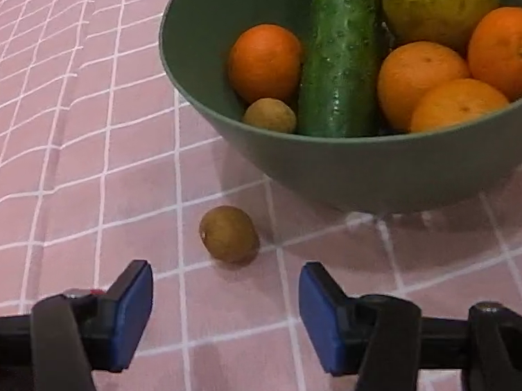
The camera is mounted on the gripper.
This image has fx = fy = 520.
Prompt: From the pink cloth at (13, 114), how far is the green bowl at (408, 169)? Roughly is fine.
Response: Approx. 32 centimeters

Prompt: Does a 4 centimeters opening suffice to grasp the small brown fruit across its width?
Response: Yes

